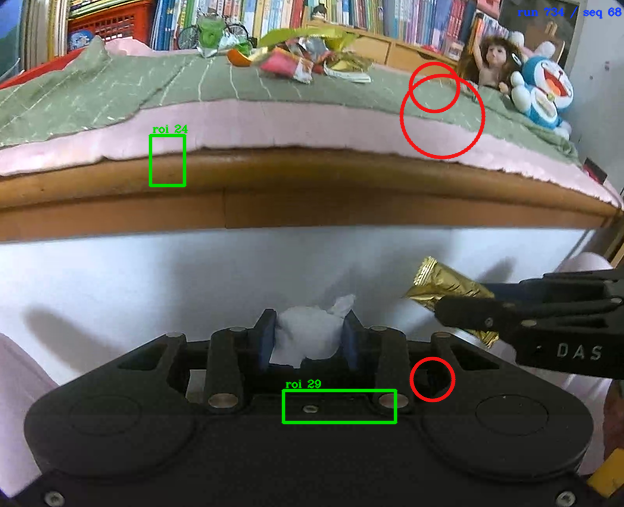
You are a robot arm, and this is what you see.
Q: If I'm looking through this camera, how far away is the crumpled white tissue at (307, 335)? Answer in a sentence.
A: The camera sees the crumpled white tissue at (307, 335) at a depth of 0.128 metres.
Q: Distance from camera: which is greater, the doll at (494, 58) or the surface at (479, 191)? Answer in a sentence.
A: Comparing how far the doll at (494, 58) and the surface at (479, 191) are from the camera, the farther is the doll at (494, 58).
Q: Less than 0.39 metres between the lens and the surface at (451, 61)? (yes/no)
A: no
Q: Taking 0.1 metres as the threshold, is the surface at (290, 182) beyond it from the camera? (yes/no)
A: yes
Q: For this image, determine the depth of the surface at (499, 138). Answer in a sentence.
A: Measured from the camera, the surface at (499, 138) is 0.296 metres away.
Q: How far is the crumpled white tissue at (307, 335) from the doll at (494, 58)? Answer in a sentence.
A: A straight line from the crumpled white tissue at (307, 335) to the doll at (494, 58) would be 0.861 metres long.
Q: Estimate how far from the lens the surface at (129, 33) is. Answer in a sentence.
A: The distance from the camera to the surface at (129, 33) is 0.423 metres.
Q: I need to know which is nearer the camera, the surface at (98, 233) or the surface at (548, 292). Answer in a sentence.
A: Of the surface at (98, 233) and the surface at (548, 292), nearest the camera position is the surface at (548, 292).
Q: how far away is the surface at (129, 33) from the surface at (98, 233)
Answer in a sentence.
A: The surface at (129, 33) lies at a distance from the surface at (98, 233) of about 0.586 metres.
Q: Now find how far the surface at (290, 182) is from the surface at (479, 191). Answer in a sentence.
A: The Euclidean distance from the surface at (479, 191) to the surface at (290, 182) measures 0.164 metres.
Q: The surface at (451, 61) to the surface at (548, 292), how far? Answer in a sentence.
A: The surface at (451, 61) and the surface at (548, 292) are 0.837 metres apart.
